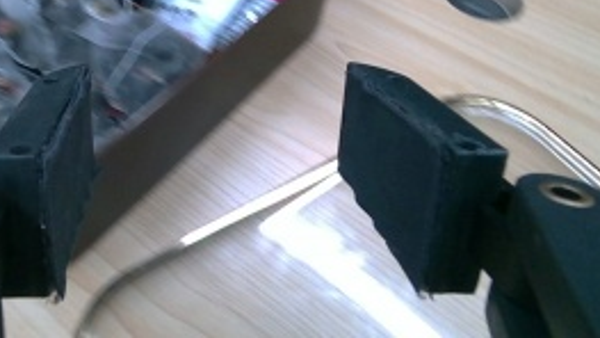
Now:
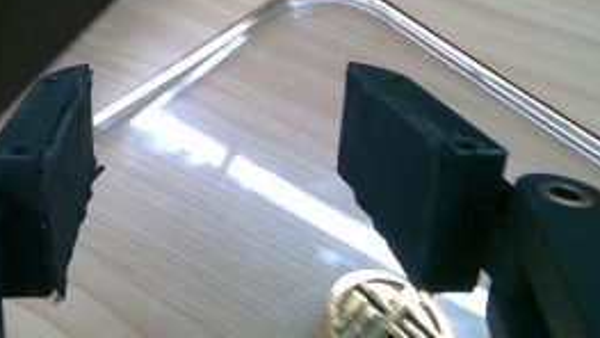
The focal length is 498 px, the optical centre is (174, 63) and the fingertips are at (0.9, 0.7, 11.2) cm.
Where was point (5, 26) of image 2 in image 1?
[200, 99]
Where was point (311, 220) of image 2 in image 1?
out of view
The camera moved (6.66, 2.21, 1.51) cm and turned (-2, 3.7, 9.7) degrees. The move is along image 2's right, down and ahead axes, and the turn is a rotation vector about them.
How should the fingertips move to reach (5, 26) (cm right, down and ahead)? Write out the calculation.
In image 1: (200, 99)
Lens distortion: small
Without the rotation = (200, 99) rotated by (2, -3.7, -9.7) degrees = (172, 79)
Shift in x = 172 - 5 = 167 px
Pixels from centre = 172 - 174 = -2 px
Depth = (focal length · move right - pixels from centre · move ahead) / shift = (498 · 6.66 - (-2) · 1.51) / 167 = (3316.68 - (-3.02)) / 167 = 3319.7 / 167 = 19.9 cm
Right of the camera = (x - centre x) · depth / focal length = (5 - 174) · 19.9 / 498 = -6.8 cm
Down from the camera = (y - centre y) · depth / focal length = (26 - 63) · 19.9 / 498 = -1.5 cm
Offset = (right, down, depth) - fingertips = (-6.8, -1.5, 19.9) - (0.9, 0.7, 11.2) = (-7.7, -2.2, 8.7) cm
Between the fingers? no
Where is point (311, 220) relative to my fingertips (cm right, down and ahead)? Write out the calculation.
In image 1: out of view, so can't triangulate
Depth ≈ 18.5 cm
Right of the camera = (x - centre x) · depth / focal length = (311 - 174) · 18.5 / 498 = 5.1 cm
Down from the camera = (y - centre y) · depth / focal length = (220 - 63) · 18.5 / 498 = 5.8 cm
Offset = (right, down, depth) - fingertips = (5.1, 5.8, 18.5) - (0.9, 0.7, 11.2) = (4.2, 5.1, 7.3) cm
Between the fingers? no
